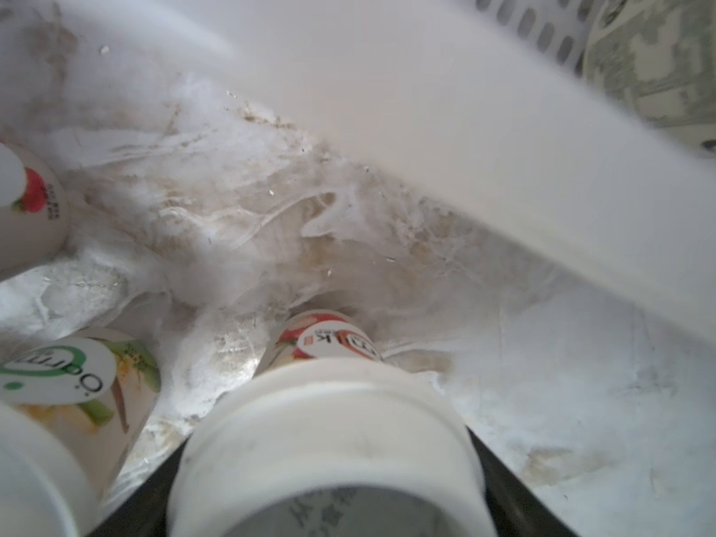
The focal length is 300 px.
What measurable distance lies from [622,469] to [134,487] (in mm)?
264

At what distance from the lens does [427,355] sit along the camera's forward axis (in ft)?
0.49

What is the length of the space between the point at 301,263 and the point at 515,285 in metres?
0.10

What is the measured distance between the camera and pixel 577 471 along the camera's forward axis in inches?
7.11

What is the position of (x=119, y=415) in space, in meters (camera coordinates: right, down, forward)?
(-0.082, 0.047, 0.097)

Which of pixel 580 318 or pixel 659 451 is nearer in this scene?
pixel 580 318

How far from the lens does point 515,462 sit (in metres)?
0.17

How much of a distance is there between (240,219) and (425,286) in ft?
0.29

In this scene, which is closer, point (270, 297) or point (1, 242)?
point (1, 242)

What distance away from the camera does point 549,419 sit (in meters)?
0.17

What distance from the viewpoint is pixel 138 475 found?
0.14 meters

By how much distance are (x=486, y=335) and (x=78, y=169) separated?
190 millimetres

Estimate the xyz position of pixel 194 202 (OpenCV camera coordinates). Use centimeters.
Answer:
(-6.8, -2.5, 11.9)

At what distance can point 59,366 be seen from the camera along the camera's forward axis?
0.292 ft

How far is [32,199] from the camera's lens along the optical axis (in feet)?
0.30

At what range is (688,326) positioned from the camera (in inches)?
6.80

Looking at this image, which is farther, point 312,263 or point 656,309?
point 656,309
